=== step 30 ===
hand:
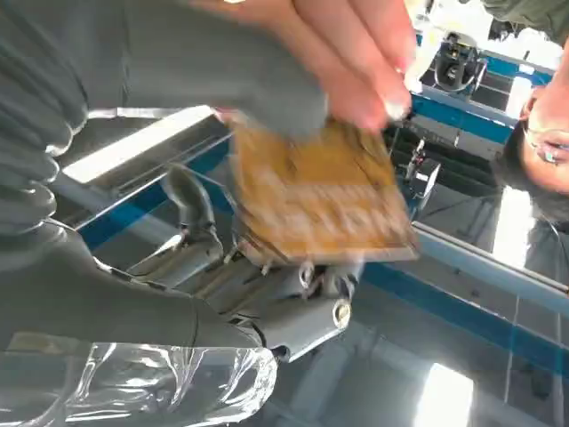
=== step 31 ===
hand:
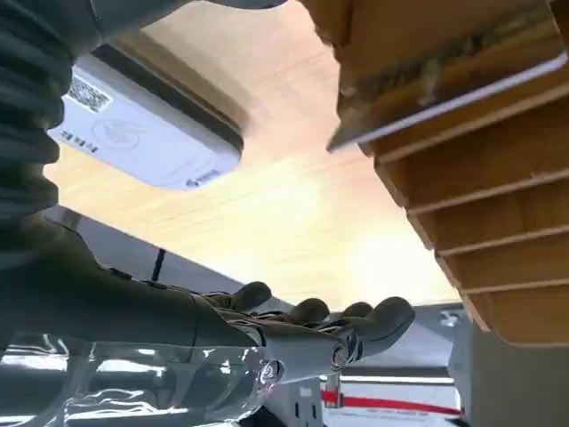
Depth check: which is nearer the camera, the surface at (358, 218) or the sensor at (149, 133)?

The sensor at (149, 133).

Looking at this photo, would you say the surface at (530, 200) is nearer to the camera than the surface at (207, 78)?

Yes.

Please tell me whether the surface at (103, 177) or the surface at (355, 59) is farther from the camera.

The surface at (103, 177).

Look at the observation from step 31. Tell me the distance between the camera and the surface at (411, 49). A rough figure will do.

Roughly 0.1 metres.

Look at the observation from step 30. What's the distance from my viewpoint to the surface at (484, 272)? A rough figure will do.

Roughly 2.3 metres.

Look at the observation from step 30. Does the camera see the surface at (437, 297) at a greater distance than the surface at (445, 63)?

Yes.

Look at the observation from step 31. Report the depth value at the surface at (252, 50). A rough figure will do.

Roughly 0.2 metres.

